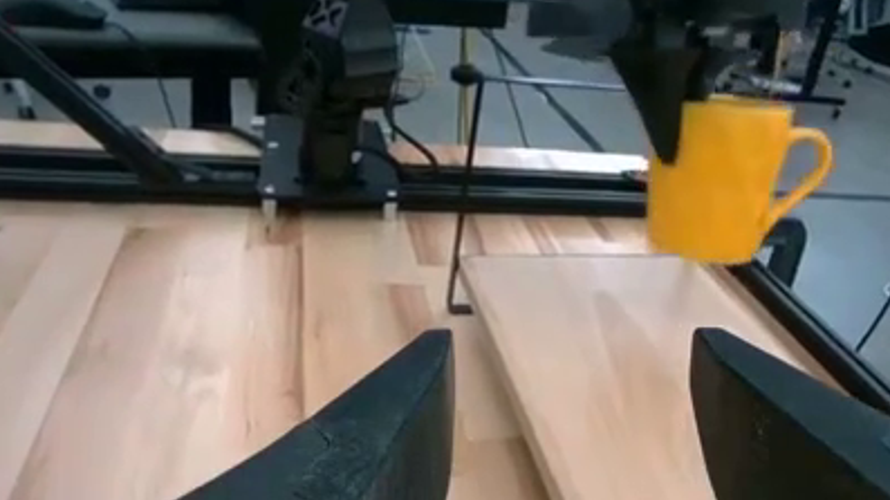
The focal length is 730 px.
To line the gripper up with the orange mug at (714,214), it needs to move 0.115 meters to the right.
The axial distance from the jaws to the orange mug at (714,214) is 0.333 meters.
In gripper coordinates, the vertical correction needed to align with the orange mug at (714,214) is 0.094 meters down.
